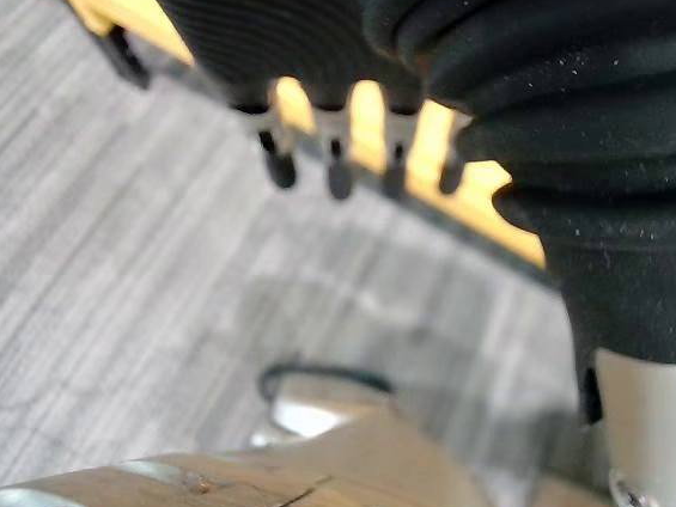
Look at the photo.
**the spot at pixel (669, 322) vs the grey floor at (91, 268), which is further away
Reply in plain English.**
When the spot at pixel (669, 322) and the grey floor at (91, 268) are compared by camera distance, the farther is the grey floor at (91, 268).

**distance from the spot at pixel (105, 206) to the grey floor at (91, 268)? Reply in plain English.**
The straight-line distance between the spot at pixel (105, 206) and the grey floor at (91, 268) is 89 mm.

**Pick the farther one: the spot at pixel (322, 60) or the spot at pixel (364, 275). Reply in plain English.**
Of the two, the spot at pixel (322, 60) and the spot at pixel (364, 275), the farther is the spot at pixel (364, 275).

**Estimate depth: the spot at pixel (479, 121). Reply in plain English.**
The spot at pixel (479, 121) is at a depth of 66 mm.

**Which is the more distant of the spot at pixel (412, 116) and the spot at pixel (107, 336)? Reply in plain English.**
From the camera's viewpoint, the farther of the spot at pixel (412, 116) and the spot at pixel (107, 336) is the spot at pixel (107, 336).

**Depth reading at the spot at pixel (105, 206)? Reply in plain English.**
By my estimate, the spot at pixel (105, 206) is 525 mm from the camera.

